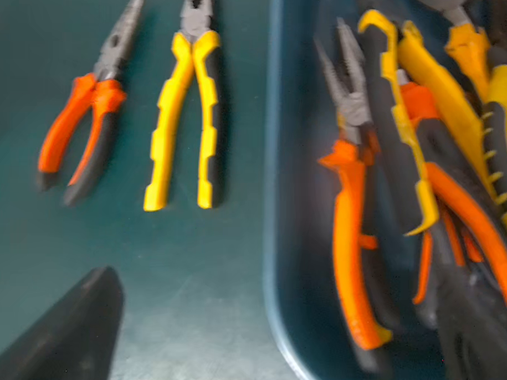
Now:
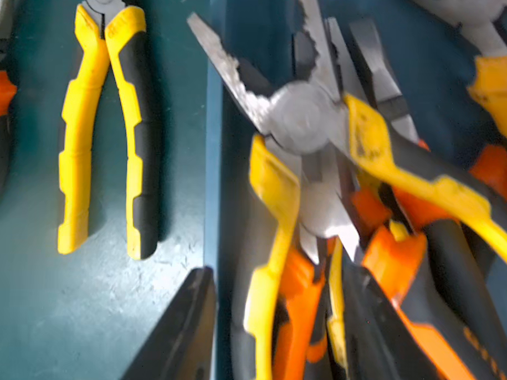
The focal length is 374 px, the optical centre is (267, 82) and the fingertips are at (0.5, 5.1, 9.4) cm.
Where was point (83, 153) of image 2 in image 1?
[171, 131]
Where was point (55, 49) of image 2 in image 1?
[153, 68]
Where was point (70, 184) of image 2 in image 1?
[159, 153]
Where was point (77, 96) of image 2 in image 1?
[171, 90]
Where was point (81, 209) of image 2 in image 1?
[165, 175]
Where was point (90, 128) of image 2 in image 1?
[177, 114]
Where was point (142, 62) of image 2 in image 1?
[218, 65]
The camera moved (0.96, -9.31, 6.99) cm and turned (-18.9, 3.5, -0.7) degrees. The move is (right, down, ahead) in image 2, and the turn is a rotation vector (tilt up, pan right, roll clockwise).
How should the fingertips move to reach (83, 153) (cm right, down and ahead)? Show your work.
In image 1: (171, 131)
Lens distortion: small
Corrected for the turn = (171, 131) rotated by (18.9, -3.5, 0.7) degrees = (145, 5)
Disparity in y = 5 − 153 = -148 px
Pixels from centre = 5 − 82 = -77 px
Depth = (focal length × move down − pixels from centre × move ahead) / disparity = (374 × (-9.31) − (-77) × 6.99) / (-148) = (-3481.94 − (-538.23)) / (-148) = -2943.71 / (-148) = 19.9 cm
Right of the camera ≈ -9.8 cm
Down from the camera ≈ 3.5 cm
From the fingertips = (right, down, depth) − fingertips = (-9.8, 3.5, 19.9) − (0.5, 5.1, 9.4) = (-10.3, -1.6, 10.5) cm
Between the fingers? no
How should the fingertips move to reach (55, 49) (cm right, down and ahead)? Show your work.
In image 1: (153, 68)
Lens distortion: small
Corrected for the turn = (153, 68) rotated by (18.9, -3.5, 0.7) degrees = (119, -65)
Disparity in y = -65 − 49 = -114 px
Pixels from centre = -65 − 82 = -147 px
Depth = (focal length × move down − pixels from centre × move ahead) / disparity = (374 × (-9.31) − (-147) × 6.99) / (-114) = (-3481.94 − (-1027.53)) / (-114) = -2454.41 / (-114) = 21.5 cm
Right of the camera = (x − centre x) × depth / focal length = (55 − 267) × 21.5 / 374 = -12.2 cm
Down from the camera = (y − centre y) × depth / focal length = (49 − 82) × 21.5 / 374 = -1.9 cm
From the fingertips = (right, down, depth) − fingertips = (-12.2, -1.9, 21.5) − (0.5, 5.1, 9.4) = (-12.7, -7.0, 12.1) cm
Between the fingers? no
